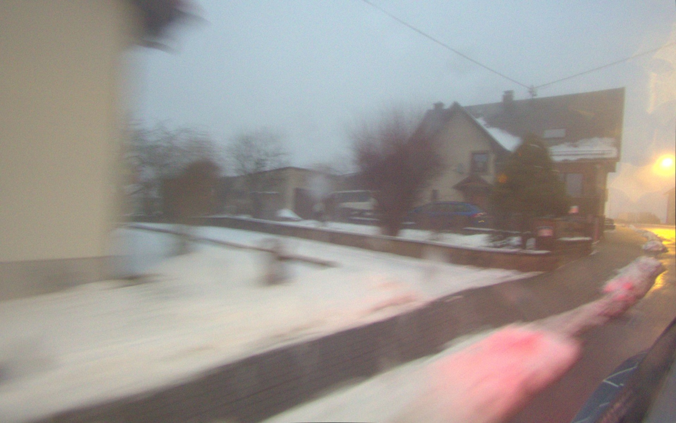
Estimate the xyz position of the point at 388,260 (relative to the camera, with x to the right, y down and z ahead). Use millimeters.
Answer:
(1218, 1130, 7748)

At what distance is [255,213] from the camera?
45.0ft

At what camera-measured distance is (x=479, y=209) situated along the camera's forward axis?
15368mm

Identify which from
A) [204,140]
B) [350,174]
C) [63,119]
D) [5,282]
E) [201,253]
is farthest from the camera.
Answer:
[350,174]

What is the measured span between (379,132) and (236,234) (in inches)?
203

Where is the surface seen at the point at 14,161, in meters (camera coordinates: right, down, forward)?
(-3.79, -0.53, 4.15)

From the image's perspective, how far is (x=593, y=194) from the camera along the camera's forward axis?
17508 millimetres

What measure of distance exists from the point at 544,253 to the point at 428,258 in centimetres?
245

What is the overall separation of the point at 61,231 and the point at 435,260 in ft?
22.7

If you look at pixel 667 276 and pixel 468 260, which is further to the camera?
pixel 667 276

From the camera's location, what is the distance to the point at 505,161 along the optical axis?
9357 millimetres

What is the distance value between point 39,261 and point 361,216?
571 inches

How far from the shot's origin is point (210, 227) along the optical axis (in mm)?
13032

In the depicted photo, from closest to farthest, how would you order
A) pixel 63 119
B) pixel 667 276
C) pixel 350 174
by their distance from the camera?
pixel 63 119 < pixel 667 276 < pixel 350 174

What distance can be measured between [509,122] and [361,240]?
61.5ft

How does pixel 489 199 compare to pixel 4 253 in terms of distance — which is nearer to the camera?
pixel 4 253

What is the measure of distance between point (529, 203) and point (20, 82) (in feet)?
31.6

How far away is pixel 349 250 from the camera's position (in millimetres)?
8928

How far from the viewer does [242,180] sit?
13.5 metres

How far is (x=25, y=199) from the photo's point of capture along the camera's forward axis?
4.24 meters

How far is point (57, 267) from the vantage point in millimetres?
4500

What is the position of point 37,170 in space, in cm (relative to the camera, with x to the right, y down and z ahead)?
(-365, -44, 431)

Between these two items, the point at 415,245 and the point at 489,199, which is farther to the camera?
the point at 489,199
